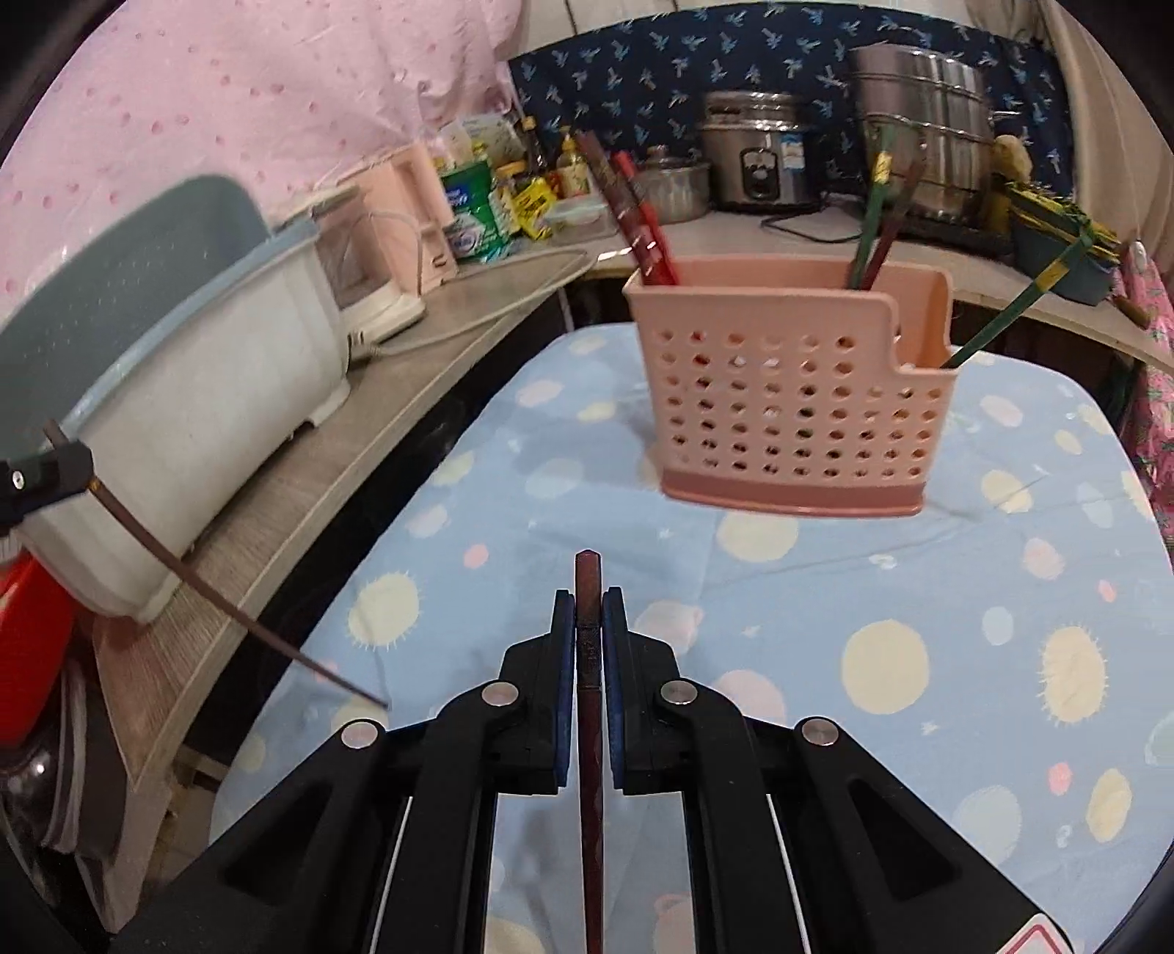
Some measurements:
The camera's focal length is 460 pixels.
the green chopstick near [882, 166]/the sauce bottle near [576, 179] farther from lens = the sauce bottle
